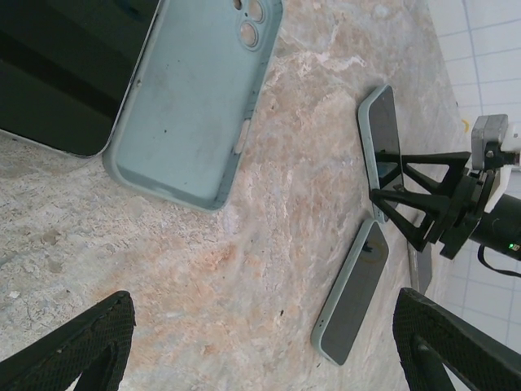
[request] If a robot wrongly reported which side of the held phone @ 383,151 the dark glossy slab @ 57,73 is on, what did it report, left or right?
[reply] right
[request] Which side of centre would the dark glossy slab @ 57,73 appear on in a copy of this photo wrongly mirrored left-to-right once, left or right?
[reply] right
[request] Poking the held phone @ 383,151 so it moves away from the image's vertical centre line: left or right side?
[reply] left
